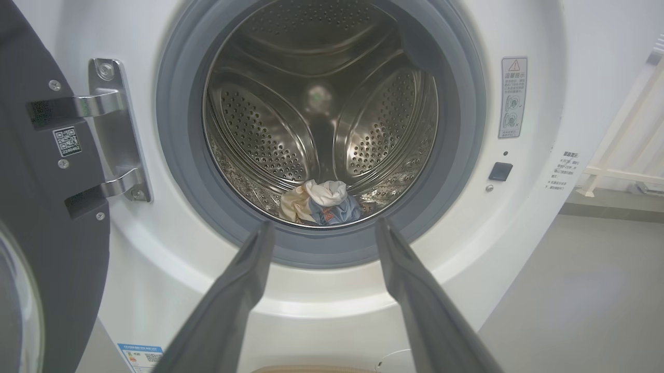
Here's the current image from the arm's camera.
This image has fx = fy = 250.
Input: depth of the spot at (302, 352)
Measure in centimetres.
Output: The depth is 41.2 cm.
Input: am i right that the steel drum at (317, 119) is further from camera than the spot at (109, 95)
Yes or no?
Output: Yes.
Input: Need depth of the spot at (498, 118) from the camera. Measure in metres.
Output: About 0.261 m.
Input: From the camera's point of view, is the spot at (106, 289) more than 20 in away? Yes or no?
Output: No.
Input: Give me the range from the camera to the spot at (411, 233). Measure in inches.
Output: The depth is 13.0 in.
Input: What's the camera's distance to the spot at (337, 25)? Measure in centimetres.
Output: The camera is 48.0 cm from the spot at (337, 25).
